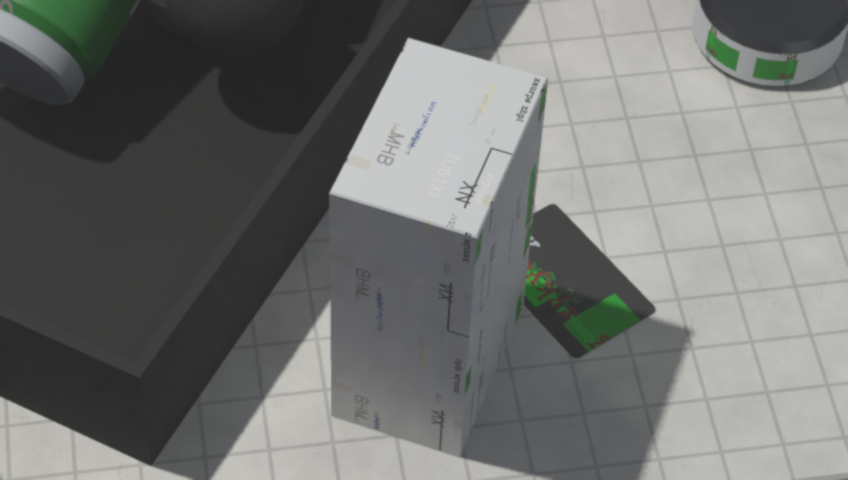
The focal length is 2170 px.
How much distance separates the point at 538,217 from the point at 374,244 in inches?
8.46

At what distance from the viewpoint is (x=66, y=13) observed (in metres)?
1.092

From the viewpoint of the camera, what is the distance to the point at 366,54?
1.104 m

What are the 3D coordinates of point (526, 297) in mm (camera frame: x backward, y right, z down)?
(-1104, 52, 29)

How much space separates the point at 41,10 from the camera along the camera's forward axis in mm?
1087

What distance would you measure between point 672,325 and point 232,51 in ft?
0.873

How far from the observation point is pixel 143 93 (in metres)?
1.179

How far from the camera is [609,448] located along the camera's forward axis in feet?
3.447

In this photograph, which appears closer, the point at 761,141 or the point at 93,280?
the point at 93,280

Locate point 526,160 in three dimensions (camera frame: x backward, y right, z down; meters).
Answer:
(-0.976, 0.046, -0.036)

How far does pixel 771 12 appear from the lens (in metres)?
1.187

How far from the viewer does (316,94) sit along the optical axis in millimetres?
1183

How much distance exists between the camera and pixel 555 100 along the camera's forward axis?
118.9cm

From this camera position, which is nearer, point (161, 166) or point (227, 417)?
point (227, 417)

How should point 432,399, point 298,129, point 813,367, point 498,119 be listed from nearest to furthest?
point 498,119
point 432,399
point 813,367
point 298,129

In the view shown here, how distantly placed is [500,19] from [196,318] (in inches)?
11.96

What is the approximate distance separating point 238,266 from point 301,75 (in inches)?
7.17

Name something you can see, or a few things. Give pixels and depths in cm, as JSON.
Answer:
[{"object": "card", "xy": [577, 286], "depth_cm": 111.0}]
